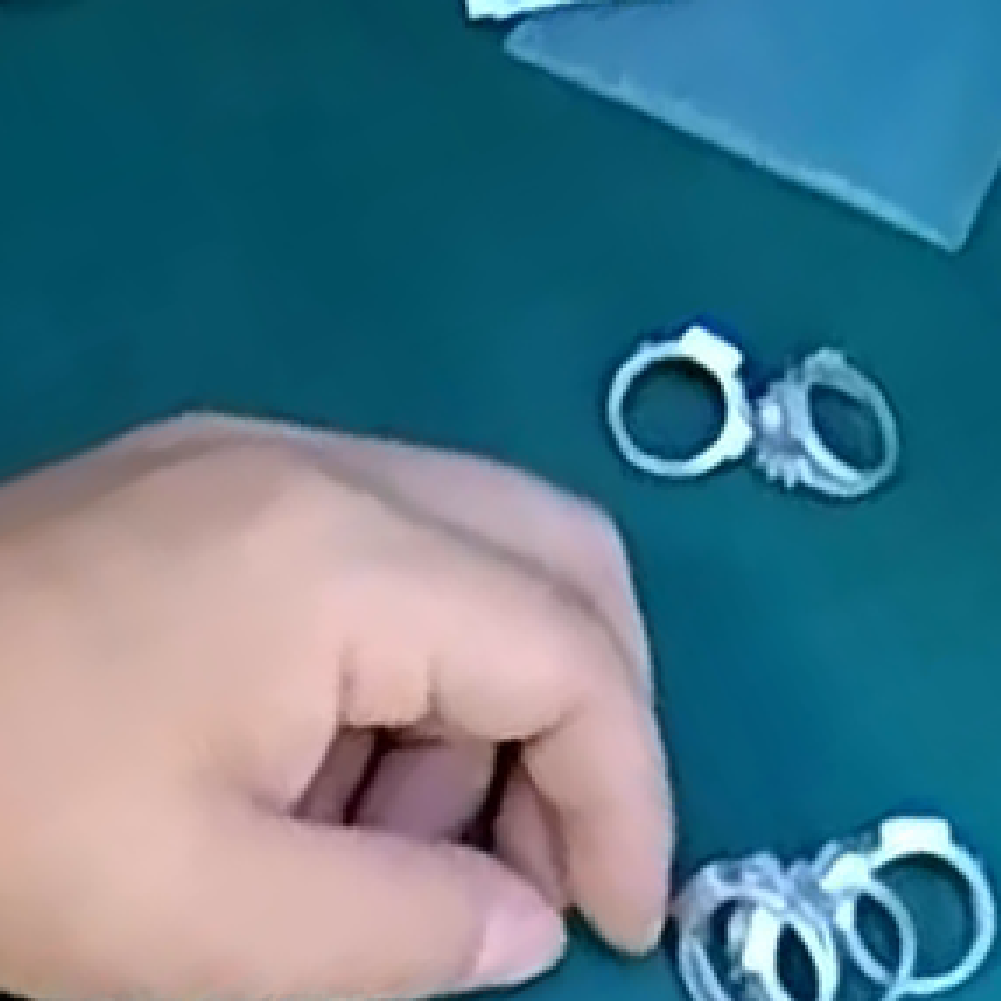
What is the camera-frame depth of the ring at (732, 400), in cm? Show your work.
Edges: (692, 323), (691, 479)
True size across the line of sight ~ 2.3 cm
Apparent size = sqrt((692 - 691)**2 + (479 - 323)**2) = 156 px
Focal length ~ 2580 px
Distance from the camera = focal length * true size / apparent size = 2580 * 2.3 / 156 = 38.0 cm
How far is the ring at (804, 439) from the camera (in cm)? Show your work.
Edges: (829, 346), (829, 499)
True size across the line of sight ~ 2.3 cm
Apparent size = 499 - 346 = 153 px
Distance from the camera = focal length * true size / apparent size = 2580 * 2.3 / 153 = 38.8 cm
